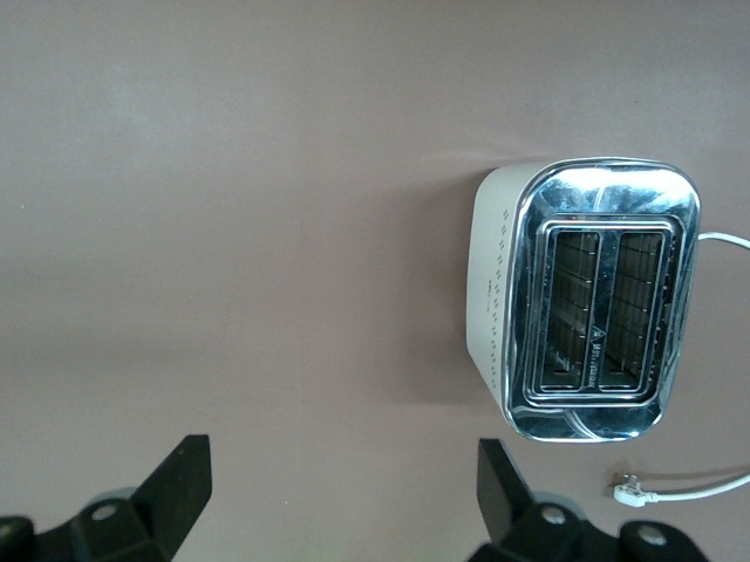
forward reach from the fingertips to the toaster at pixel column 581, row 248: 225 mm
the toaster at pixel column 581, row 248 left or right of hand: Right
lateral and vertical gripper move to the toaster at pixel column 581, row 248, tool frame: Right 186 mm; up 63 mm
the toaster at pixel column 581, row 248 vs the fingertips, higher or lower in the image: Higher
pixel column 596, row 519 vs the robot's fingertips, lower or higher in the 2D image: Lower
